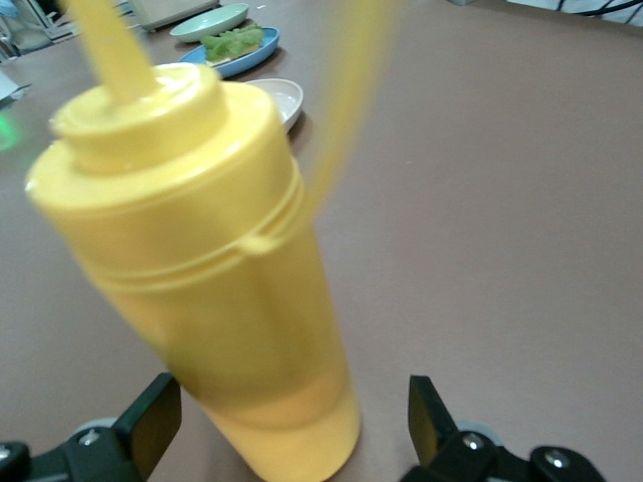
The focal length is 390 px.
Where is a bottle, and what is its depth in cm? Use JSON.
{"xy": [171, 170], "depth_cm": 7.5}
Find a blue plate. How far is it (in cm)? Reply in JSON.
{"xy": [237, 65], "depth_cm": 63.8}
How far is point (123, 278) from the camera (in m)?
0.09
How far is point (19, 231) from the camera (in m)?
0.44
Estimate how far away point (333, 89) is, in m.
0.48
